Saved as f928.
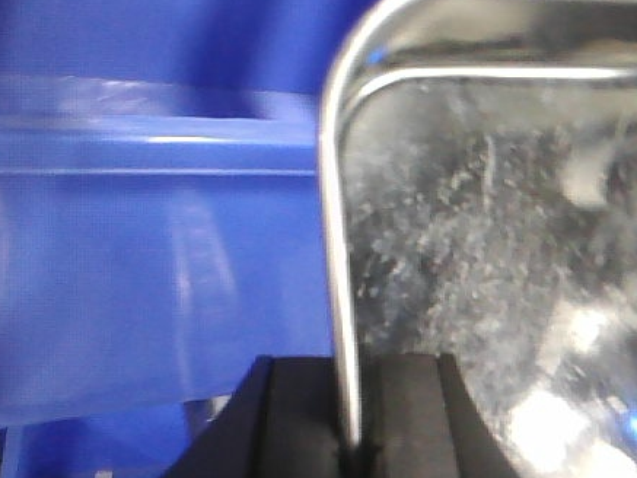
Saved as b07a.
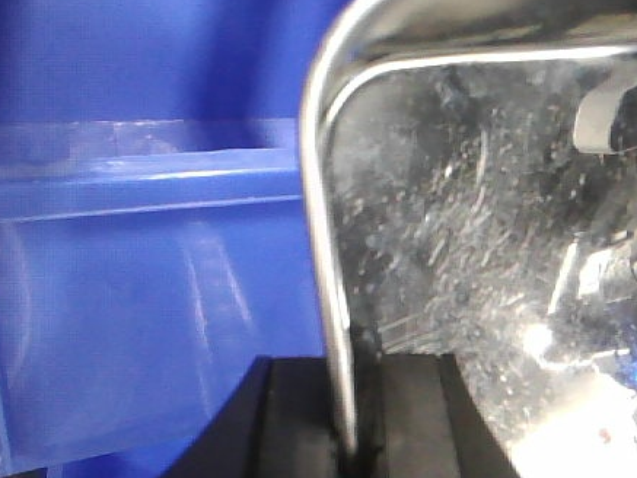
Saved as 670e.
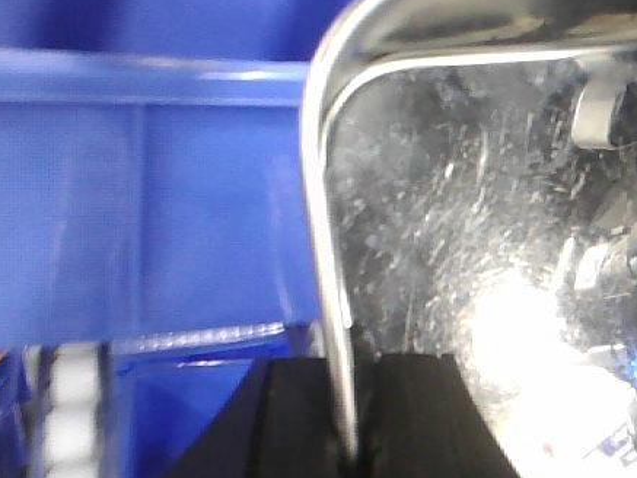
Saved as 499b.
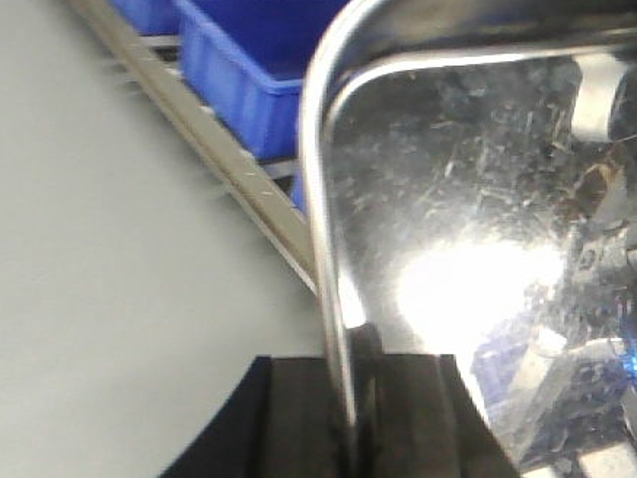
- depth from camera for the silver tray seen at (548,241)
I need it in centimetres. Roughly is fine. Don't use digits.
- seventeen centimetres
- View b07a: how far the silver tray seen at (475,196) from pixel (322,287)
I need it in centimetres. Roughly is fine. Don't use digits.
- five centimetres
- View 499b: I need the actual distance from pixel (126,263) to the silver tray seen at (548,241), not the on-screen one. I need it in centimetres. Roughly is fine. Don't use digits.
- one hundred thirty centimetres
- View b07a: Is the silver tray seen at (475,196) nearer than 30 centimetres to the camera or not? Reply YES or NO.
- YES
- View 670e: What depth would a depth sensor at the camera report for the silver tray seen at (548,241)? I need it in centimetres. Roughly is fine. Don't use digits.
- sixteen centimetres
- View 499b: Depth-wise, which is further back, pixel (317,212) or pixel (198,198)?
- pixel (198,198)
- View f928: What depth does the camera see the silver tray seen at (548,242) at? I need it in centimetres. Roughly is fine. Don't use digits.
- sixteen centimetres
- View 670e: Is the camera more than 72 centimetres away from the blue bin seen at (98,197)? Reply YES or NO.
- NO
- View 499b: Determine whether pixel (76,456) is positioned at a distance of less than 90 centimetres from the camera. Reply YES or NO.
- NO
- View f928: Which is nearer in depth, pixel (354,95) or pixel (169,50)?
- pixel (354,95)
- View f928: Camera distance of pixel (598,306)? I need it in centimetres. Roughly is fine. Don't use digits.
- sixteen centimetres
